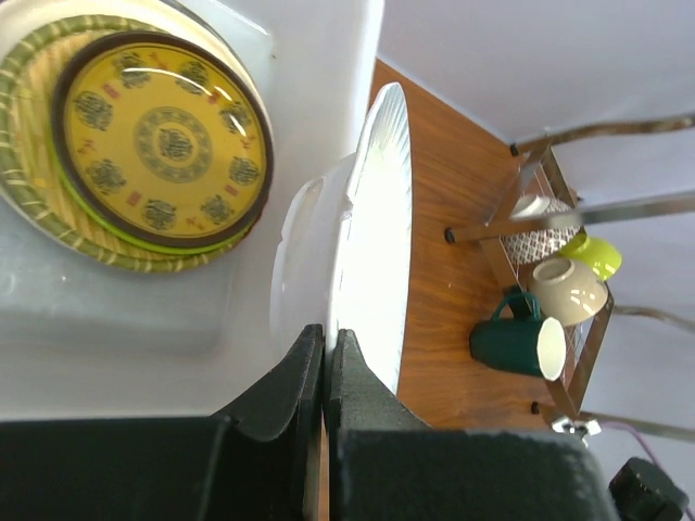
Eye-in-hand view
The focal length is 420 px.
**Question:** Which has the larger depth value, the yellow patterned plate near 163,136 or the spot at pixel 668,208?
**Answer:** The spot at pixel 668,208

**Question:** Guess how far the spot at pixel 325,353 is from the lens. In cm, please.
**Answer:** Approximately 11.8 centimeters

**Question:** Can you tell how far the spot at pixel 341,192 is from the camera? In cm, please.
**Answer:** Approximately 15.0 centimeters

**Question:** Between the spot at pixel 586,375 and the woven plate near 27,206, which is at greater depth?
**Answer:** The spot at pixel 586,375

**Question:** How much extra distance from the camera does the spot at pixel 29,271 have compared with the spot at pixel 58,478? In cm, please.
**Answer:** Approximately 25.9 centimeters

